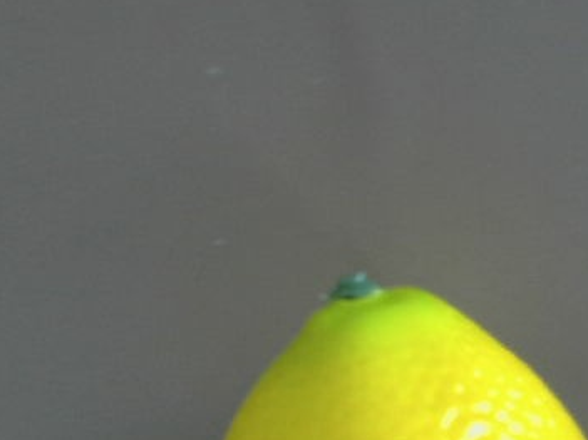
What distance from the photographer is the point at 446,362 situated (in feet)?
0.387

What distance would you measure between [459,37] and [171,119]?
0.066 metres

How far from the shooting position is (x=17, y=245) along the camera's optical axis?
0.179 meters

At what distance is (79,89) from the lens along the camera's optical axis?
17.2 centimetres

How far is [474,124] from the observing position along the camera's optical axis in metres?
0.172

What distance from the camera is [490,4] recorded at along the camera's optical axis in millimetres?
167

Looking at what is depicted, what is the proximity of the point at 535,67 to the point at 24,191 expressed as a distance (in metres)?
0.116

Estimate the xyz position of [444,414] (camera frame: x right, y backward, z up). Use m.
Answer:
(0.022, -0.112, -0.028)

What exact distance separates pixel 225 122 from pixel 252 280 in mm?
36

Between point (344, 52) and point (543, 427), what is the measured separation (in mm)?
91

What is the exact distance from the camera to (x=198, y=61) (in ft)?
0.560

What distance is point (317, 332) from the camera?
130mm

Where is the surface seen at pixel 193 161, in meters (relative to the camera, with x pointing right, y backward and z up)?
(-0.022, -0.175, 0.013)

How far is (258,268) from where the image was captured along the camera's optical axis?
0.179 meters

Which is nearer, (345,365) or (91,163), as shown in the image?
(345,365)

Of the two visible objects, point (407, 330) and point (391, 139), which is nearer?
point (407, 330)

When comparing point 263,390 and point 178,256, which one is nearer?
point 263,390

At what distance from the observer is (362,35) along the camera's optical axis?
169mm

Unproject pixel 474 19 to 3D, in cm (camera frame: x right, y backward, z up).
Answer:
(4.0, -16.8, 4.4)

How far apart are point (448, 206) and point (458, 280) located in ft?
0.058

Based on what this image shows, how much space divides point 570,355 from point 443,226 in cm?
4.5
